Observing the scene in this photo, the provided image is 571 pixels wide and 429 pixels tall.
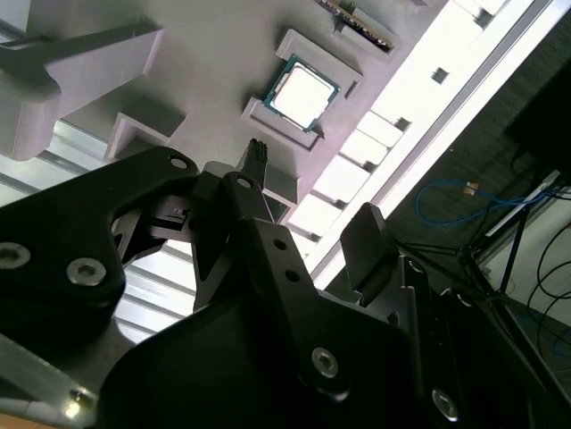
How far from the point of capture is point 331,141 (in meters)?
0.26

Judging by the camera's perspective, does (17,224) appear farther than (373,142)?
No

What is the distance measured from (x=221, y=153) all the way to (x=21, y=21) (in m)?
0.15

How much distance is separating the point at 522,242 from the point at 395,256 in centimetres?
133.6

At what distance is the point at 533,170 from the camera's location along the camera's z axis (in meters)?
1.20

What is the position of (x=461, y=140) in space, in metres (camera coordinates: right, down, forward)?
(0.584, -0.233, 1.157)

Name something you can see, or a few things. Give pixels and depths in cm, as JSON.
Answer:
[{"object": "cpu", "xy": [304, 93], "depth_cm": 22.8}]

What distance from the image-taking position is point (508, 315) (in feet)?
3.35

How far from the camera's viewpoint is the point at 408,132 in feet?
0.86

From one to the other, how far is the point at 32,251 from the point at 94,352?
0.85 inches

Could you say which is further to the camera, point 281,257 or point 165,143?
point 165,143

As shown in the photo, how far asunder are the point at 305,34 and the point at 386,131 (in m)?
0.09

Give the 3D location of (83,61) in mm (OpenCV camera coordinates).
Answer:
(-83, -62, 145)

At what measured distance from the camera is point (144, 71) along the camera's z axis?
23.5 centimetres

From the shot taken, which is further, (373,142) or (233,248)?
(373,142)

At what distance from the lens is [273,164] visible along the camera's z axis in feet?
0.89

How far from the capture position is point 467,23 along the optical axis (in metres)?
0.22

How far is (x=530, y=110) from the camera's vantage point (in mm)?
1090
